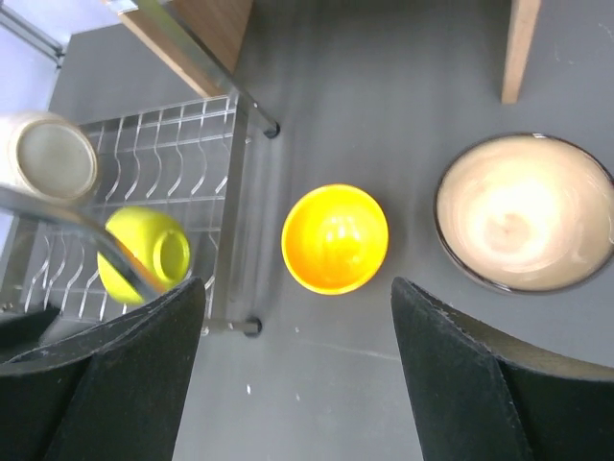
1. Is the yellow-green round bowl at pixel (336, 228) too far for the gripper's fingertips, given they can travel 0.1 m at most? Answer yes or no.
Yes
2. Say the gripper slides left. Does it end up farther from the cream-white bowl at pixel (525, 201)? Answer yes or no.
Yes
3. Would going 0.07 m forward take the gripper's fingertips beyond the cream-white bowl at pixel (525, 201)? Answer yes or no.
No
